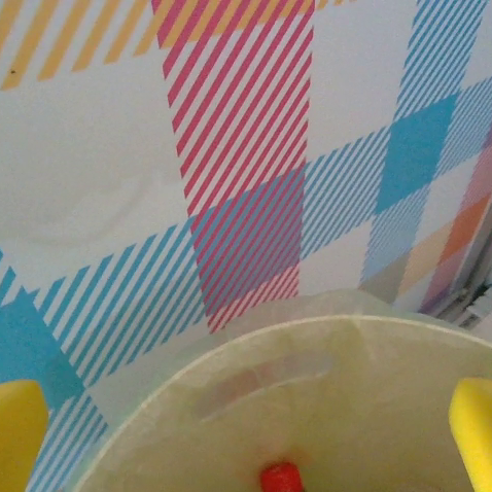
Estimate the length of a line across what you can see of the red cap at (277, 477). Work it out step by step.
Actual size ≈ 2.9 cm
Edges: (259, 477), (300, 477)
Apparent size = 300 - 259 = 41 px
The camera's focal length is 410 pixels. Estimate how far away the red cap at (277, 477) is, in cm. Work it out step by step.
Depth = focal length * actual size / apparent size = 410 * 2.9 / 41 = 29.0 cm
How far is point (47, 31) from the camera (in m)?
0.137
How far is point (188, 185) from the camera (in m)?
0.210
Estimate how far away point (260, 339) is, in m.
0.209
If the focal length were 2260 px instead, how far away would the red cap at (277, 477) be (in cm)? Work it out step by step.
Depth = focal length * actual size / apparent size = 2260 * 2.9 / 41 = 159.9 cm
